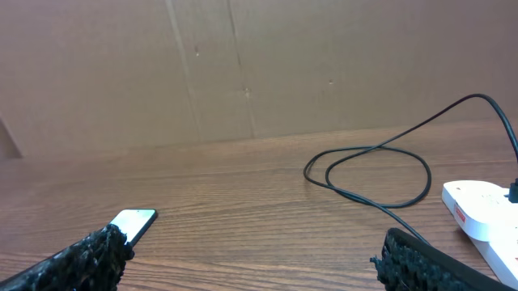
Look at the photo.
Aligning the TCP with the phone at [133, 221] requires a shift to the left.
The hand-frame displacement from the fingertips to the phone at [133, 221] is 20.2 centimetres to the left, 21.9 centimetres down and 26.2 centimetres forward.
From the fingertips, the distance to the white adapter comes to 27.8 centimetres.
